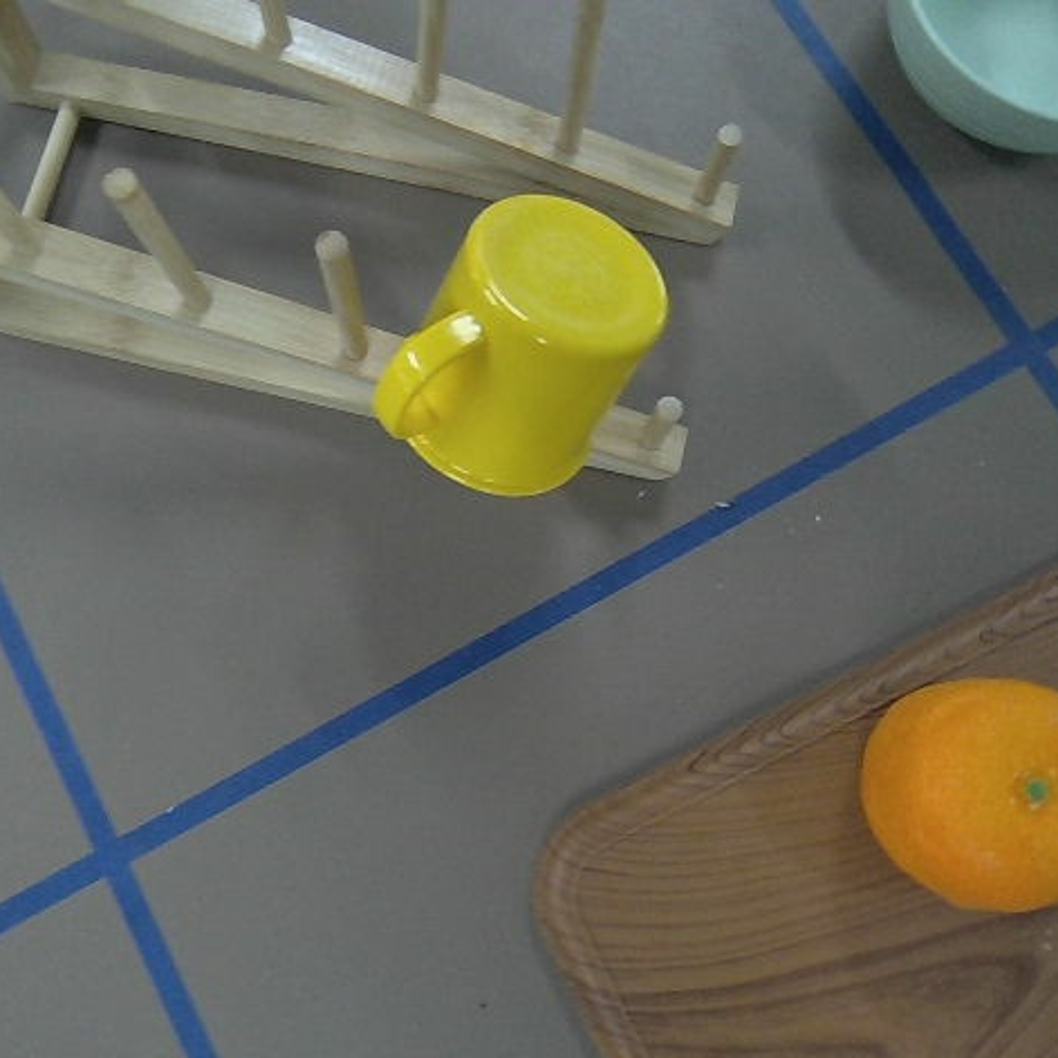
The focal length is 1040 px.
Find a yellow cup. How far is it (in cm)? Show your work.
Pixel: (550, 308)
Edge pixels: (448, 476), (604, 216)
Size in pixels = sqrt((604 - 448)^2 + (476 - 216)^2) = 303 px
Real size: about 9.5 cm
Distance from the camera = focal length * real size / size in pixels = 1040 * 9.5 / 303 = 32.6 cm
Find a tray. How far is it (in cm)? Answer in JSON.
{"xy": [734, 931], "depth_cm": 36.3}
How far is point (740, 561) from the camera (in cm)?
39.7
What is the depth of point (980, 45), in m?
0.418
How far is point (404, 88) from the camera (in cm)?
38.0
